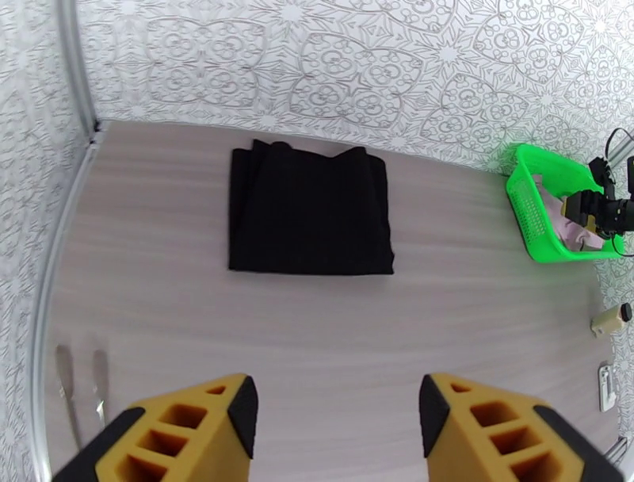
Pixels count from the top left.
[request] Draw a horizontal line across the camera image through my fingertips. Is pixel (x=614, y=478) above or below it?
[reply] below
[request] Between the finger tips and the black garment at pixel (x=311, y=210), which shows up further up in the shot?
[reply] the black garment at pixel (x=311, y=210)
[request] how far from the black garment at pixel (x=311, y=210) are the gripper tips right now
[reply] 37.2 centimeters
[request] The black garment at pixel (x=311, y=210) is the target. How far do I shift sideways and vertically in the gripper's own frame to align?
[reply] left by 2.5 centimeters and down by 9.8 centimeters
